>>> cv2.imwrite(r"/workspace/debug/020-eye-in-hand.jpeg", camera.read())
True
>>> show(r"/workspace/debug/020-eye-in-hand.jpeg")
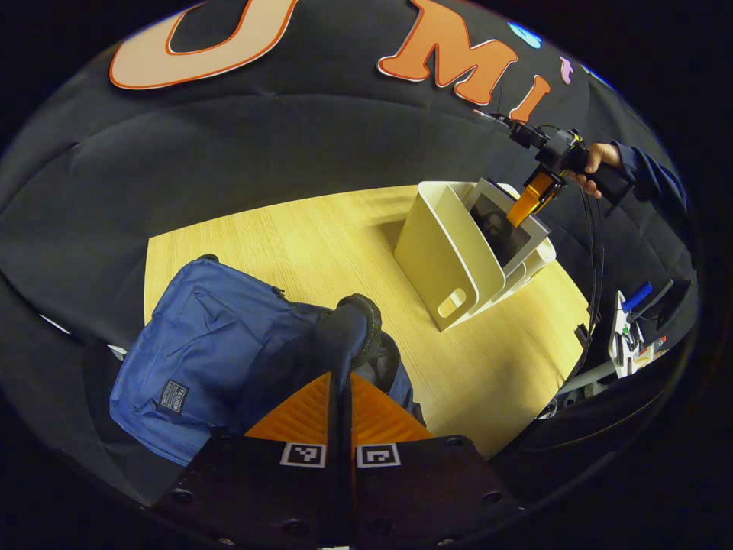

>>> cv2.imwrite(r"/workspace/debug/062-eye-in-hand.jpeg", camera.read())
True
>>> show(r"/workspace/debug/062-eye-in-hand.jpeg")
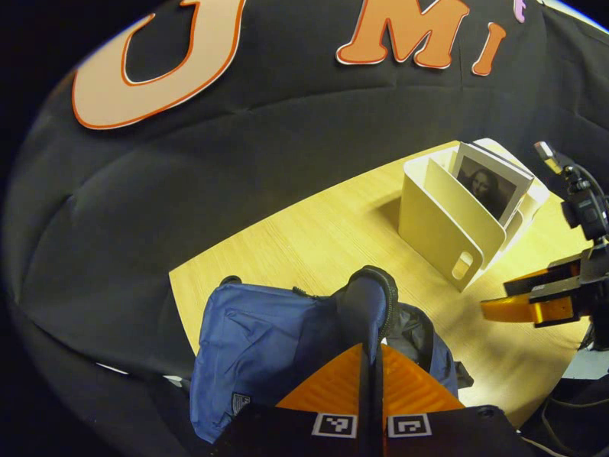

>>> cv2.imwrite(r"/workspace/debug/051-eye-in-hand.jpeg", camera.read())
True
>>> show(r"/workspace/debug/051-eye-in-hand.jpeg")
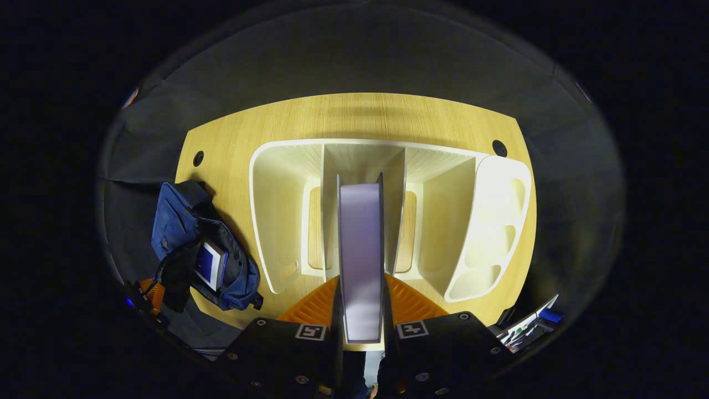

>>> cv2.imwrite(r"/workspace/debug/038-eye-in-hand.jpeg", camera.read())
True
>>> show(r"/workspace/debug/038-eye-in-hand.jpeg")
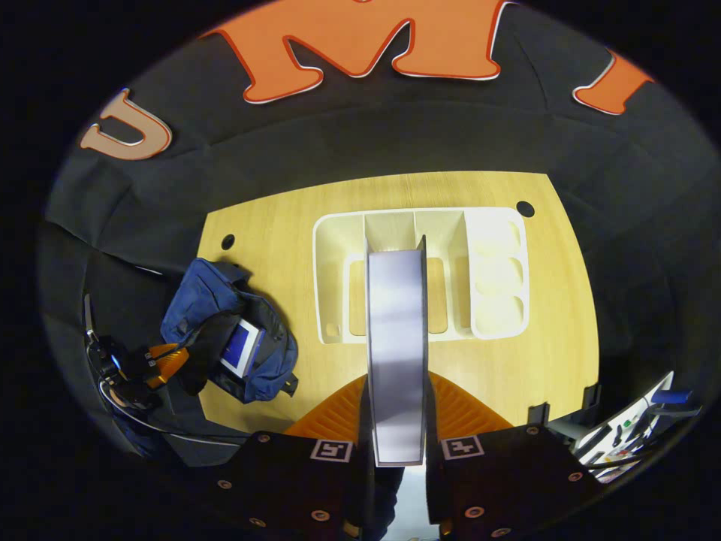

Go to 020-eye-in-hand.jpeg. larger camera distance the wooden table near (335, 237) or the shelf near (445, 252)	the wooden table
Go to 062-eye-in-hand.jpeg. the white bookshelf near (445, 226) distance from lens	39.8cm
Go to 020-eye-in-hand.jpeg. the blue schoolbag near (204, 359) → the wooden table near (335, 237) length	41.7cm
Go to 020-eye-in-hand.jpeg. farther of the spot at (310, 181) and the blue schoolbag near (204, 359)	the spot at (310, 181)
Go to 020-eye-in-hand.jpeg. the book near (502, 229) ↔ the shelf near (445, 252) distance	16.5cm
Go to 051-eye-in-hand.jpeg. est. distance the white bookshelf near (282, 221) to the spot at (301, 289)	20.3cm
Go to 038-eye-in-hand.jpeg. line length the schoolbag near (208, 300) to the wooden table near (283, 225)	30.4cm
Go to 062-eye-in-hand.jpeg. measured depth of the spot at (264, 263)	57.7cm
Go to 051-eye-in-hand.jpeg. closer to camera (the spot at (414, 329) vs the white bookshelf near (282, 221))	the spot at (414, 329)
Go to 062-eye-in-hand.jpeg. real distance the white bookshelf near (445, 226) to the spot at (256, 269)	42.9cm
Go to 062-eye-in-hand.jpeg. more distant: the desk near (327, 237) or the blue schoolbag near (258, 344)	the desk
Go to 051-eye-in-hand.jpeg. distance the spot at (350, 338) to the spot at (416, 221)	26.7cm
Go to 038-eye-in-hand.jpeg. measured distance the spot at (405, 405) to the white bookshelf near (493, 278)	29.5cm
